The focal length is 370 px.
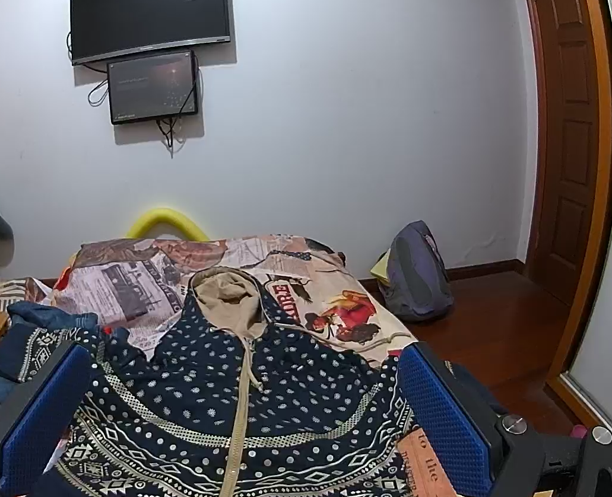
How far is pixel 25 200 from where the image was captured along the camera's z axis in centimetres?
141.3

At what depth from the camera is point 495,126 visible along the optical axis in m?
1.80

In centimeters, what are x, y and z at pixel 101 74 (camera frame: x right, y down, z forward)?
(-88.8, -79.4, 132.0)

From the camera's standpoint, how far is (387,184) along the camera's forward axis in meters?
1.78

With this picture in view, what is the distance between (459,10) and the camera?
5.066 ft

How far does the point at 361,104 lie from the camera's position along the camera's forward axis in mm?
1619

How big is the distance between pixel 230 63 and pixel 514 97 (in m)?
1.60

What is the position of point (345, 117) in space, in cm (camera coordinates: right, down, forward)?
(19.7, -60.5, 162.5)

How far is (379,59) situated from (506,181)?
1033mm

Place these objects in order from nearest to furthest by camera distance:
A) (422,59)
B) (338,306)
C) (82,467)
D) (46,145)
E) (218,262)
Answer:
(82,467) < (338,306) < (218,262) < (46,145) < (422,59)

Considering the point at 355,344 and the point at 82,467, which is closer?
the point at 82,467

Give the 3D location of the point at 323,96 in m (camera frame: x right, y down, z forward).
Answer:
(0.096, -0.685, 1.572)

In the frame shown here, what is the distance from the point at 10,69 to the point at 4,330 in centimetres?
132.3

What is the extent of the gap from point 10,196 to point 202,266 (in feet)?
4.32

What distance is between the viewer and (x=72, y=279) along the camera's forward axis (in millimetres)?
718

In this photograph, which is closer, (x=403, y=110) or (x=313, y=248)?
(x=313, y=248)

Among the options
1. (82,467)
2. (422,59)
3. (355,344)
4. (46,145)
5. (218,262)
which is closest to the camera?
(82,467)

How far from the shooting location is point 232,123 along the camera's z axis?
1.53 meters

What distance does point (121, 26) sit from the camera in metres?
1.21

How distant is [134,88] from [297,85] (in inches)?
28.25

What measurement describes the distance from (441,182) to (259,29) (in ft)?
3.86

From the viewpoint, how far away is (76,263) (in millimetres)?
772

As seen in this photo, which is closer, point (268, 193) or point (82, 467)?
point (82, 467)
